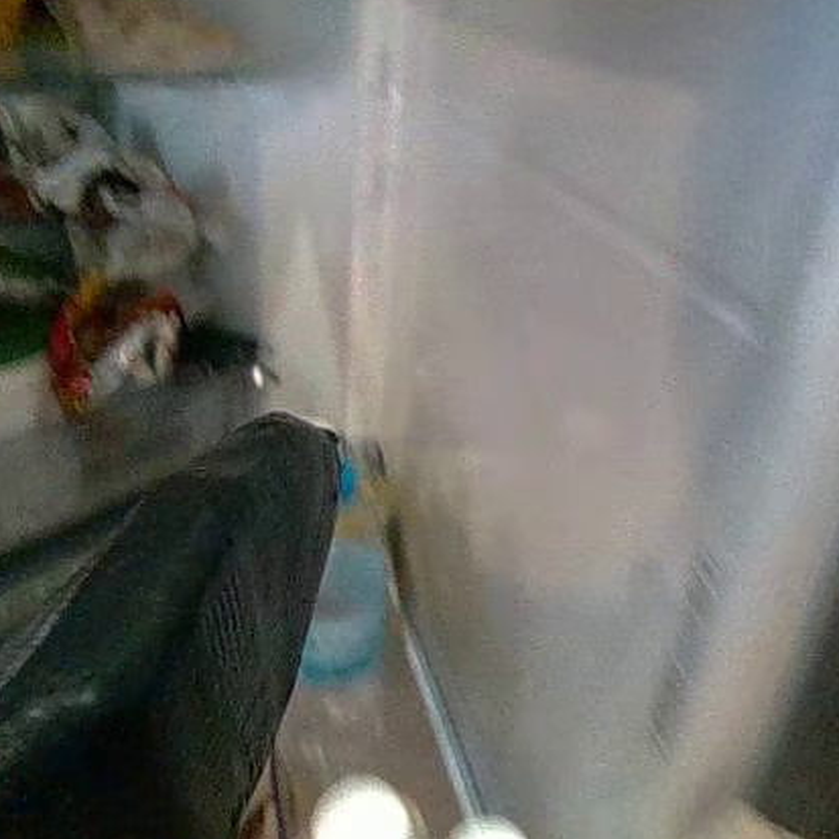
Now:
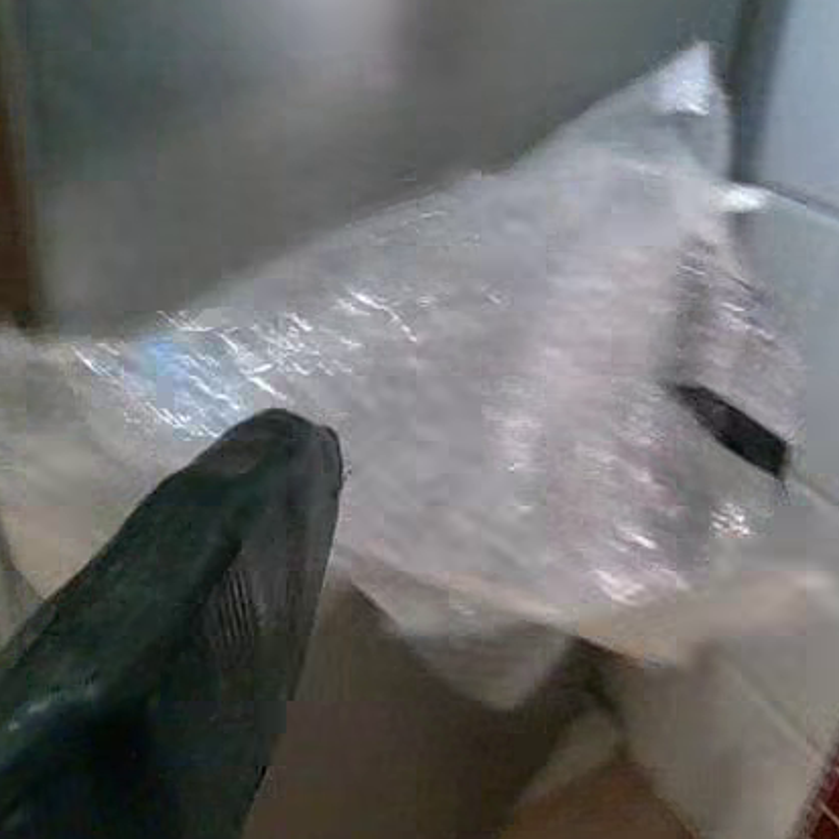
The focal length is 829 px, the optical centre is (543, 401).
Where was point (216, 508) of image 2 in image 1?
on the gripper
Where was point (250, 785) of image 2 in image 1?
on the gripper
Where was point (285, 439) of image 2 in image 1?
on the gripper
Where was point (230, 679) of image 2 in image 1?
on the gripper
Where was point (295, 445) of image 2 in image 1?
on the gripper
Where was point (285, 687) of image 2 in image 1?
on the gripper
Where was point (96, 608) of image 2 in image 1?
on the gripper
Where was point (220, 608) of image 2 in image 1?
on the gripper
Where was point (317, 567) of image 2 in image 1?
on the gripper
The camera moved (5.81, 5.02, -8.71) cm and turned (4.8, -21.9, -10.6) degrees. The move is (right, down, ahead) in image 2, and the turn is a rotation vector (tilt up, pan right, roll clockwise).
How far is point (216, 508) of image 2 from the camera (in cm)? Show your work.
Same point in image 1: it moves with the camera, so can't triangulate
Depth by eye ≈ 7.1 cm
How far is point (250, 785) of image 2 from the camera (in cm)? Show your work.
Same point in image 1: it moves with the camera, so can't triangulate
Depth by eye ≈ 7.5 cm
